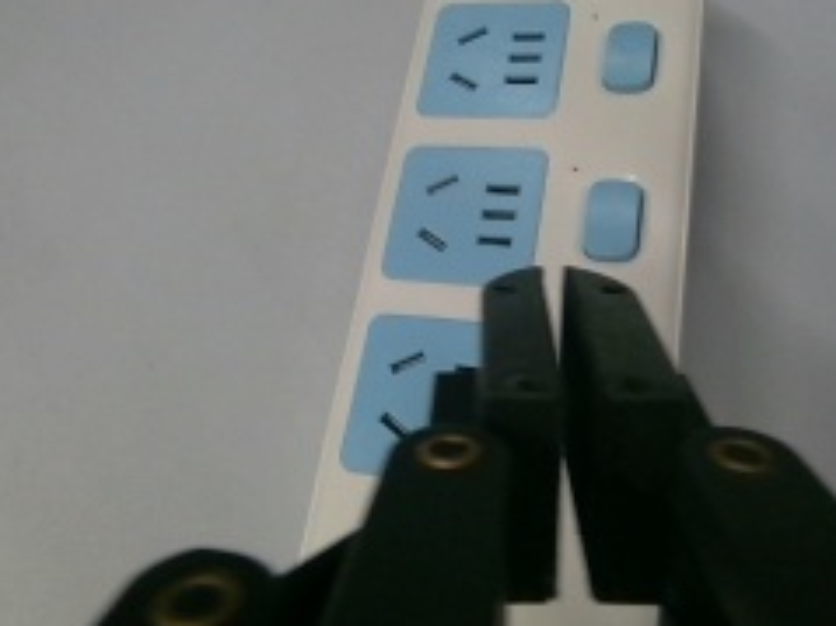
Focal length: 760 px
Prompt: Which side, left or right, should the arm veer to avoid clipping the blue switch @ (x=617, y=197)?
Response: left

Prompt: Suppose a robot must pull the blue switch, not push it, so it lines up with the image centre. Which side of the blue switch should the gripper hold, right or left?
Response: left

